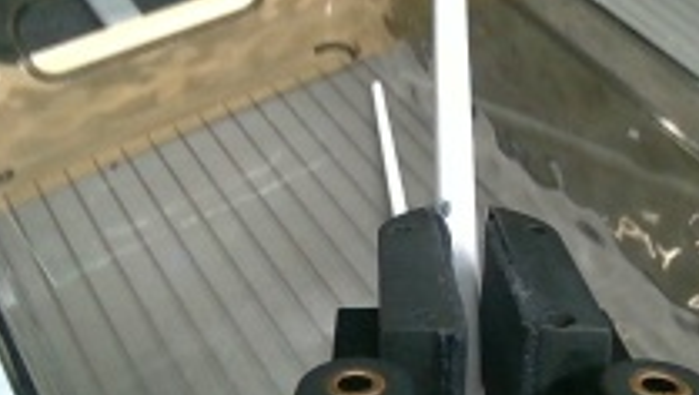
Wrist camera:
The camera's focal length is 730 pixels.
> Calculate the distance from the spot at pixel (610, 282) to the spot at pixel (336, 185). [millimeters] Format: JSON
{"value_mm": 98}
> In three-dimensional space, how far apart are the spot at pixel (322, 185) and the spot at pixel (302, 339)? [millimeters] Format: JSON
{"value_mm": 60}
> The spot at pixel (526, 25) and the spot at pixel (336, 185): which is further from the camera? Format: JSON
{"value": "spot at pixel (336, 185)"}
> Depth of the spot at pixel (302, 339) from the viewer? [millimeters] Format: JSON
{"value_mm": 220}
